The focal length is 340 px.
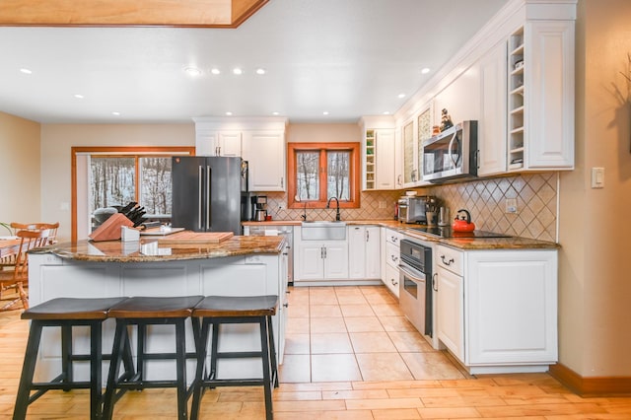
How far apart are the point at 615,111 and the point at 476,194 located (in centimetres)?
134

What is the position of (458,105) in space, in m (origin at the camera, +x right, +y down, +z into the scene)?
(1.25, -0.91, 2.96)

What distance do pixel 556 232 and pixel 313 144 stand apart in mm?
3726

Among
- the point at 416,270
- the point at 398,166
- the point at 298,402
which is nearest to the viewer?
the point at 298,402

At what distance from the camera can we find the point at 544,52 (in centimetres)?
209

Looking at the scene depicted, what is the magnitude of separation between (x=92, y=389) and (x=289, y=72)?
285cm

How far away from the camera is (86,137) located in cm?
535

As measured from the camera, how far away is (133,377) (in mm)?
2059

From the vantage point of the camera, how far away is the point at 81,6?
2316 mm

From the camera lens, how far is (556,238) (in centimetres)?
222

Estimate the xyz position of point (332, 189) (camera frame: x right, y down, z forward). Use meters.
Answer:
(0.28, -0.32, 5.43)

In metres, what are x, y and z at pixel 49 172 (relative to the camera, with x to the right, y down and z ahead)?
(-4.16, -0.59, 5.33)

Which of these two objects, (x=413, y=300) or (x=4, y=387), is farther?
(x=413, y=300)

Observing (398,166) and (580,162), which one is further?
(398,166)

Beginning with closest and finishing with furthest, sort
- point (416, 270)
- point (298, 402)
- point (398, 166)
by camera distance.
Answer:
point (298, 402) < point (416, 270) < point (398, 166)

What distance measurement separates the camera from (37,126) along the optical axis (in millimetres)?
5262

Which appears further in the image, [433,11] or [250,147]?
[250,147]

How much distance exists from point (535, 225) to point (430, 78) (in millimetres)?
1836

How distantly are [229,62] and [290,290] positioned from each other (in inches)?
113

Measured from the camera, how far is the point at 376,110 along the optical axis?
4.68m

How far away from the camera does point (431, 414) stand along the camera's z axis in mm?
1881

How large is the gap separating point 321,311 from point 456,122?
90.6 inches

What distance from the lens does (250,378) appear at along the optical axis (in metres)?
2.14
